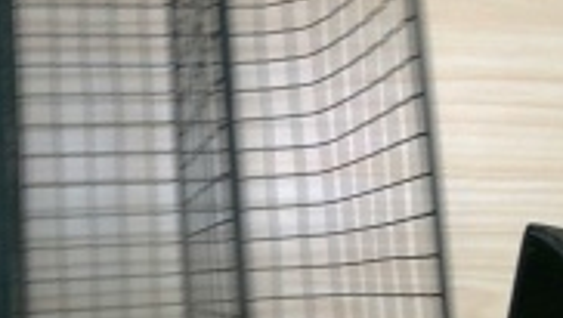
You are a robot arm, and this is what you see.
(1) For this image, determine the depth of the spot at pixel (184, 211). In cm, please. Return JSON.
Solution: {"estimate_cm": 30.6}
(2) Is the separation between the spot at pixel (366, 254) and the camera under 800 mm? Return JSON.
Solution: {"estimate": true}
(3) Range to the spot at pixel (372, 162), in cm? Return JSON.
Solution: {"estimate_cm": 34.5}
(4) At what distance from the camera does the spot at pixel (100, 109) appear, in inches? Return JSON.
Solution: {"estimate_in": 11.9}
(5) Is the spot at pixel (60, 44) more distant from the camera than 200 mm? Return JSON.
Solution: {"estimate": true}
